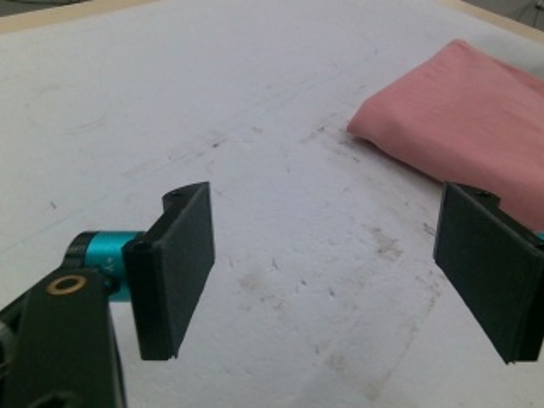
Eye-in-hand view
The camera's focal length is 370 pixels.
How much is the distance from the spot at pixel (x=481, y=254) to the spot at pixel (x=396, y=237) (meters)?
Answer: 0.110
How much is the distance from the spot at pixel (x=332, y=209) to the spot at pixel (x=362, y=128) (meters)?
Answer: 0.070
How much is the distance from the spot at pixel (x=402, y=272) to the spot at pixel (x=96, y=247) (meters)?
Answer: 0.144
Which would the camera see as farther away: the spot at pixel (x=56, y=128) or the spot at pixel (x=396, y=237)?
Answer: spot at pixel (x=56, y=128)
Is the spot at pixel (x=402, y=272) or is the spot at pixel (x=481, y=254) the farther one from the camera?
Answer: spot at pixel (x=402, y=272)
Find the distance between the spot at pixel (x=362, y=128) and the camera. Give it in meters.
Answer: 0.242
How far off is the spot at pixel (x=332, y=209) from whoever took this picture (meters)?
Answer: 0.206
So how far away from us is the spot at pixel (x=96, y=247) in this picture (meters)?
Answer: 0.084
